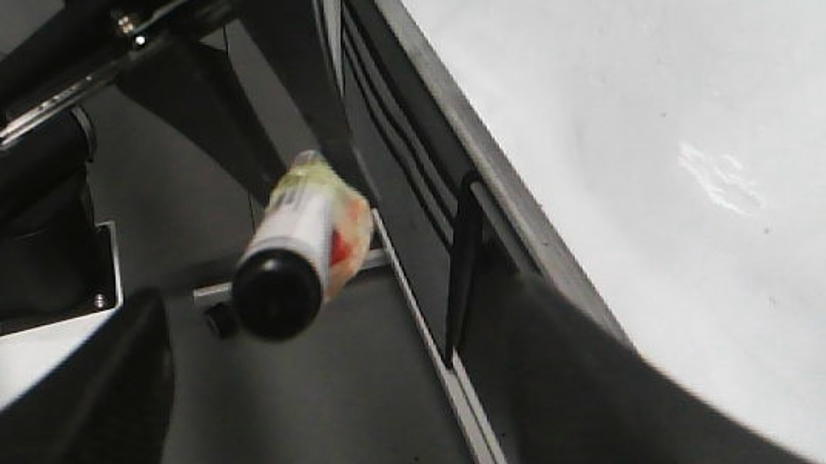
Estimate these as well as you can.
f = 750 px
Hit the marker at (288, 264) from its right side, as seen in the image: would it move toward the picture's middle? No.
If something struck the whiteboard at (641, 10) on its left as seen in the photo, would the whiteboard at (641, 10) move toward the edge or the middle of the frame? The edge.
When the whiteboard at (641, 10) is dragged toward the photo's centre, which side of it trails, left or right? Right.
